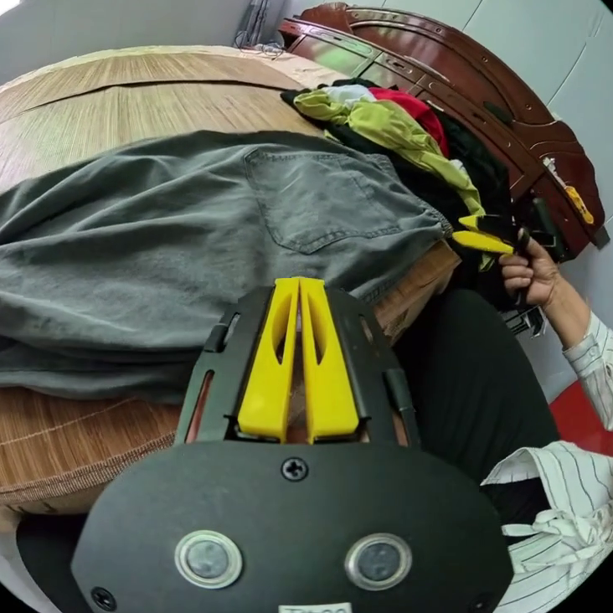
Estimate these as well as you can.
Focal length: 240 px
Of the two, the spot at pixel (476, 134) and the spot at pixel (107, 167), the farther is the spot at pixel (476, 134).
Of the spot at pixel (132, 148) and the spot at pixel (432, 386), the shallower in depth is the spot at pixel (132, 148).
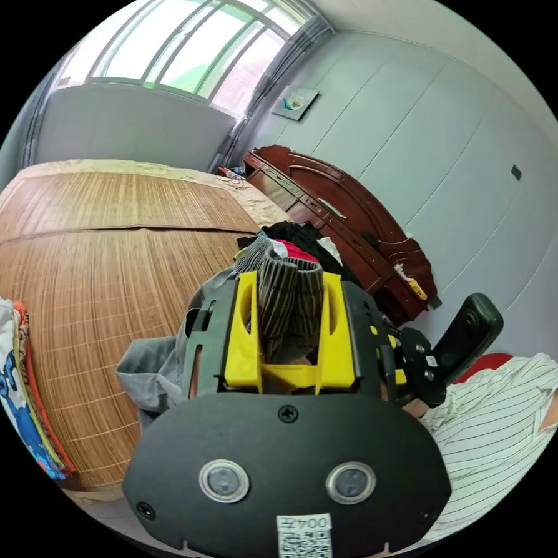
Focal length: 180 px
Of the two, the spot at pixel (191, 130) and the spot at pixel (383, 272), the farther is the spot at pixel (191, 130).
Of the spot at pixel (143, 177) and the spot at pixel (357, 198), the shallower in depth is the spot at pixel (143, 177).
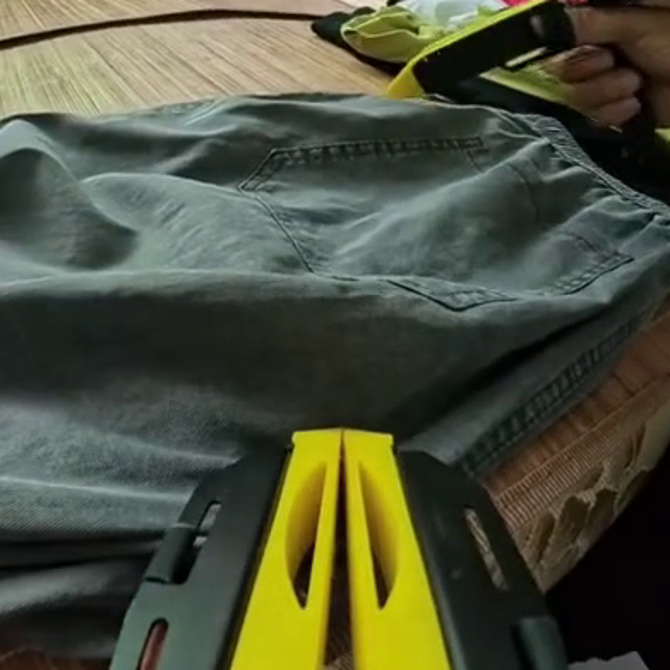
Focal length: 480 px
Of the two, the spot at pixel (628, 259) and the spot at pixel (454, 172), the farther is the spot at pixel (454, 172).
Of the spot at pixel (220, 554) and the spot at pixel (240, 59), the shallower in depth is the spot at pixel (220, 554).
